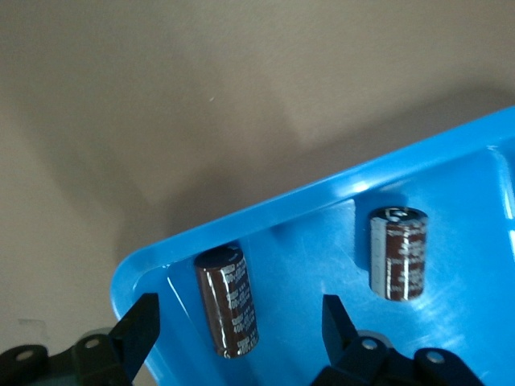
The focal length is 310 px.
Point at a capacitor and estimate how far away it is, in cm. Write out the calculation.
Location: (220, 267)
Edges: (204, 306), (251, 297)
Span in pixels = sqrt((251 - 204)^2 + (306 - 297)^2) = 48 px
True span: about 2.9 cm
Depth = focal length * true span / span in pixels = 310 * 2.9 / 48 = 18.7 cm
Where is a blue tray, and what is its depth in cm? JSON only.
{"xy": [301, 239], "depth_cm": 19.3}
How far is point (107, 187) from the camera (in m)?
0.194
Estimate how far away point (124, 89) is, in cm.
17.6
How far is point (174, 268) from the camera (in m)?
0.203
